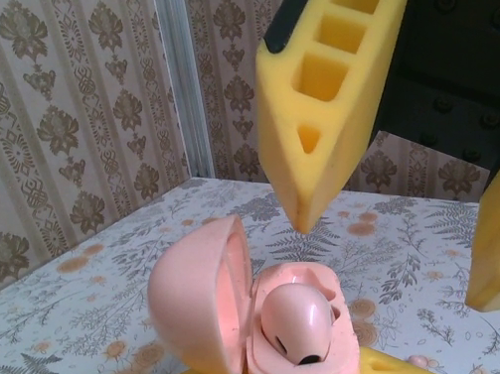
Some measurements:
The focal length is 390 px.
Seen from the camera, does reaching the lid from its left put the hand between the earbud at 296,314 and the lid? no
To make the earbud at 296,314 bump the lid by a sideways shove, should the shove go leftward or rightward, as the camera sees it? leftward
